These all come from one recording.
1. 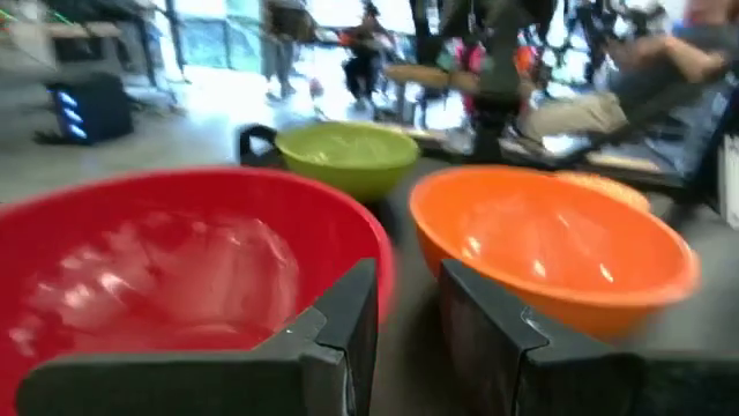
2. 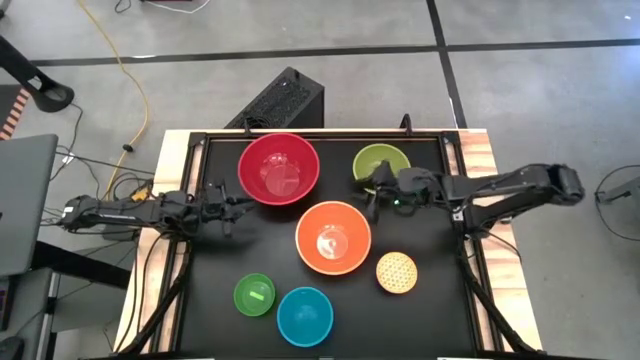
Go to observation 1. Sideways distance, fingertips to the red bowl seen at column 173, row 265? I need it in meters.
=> 0.175 meters to the left, roughly.
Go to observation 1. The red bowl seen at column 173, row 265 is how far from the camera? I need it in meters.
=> The red bowl seen at column 173, row 265 sits about 0.306 meters away.
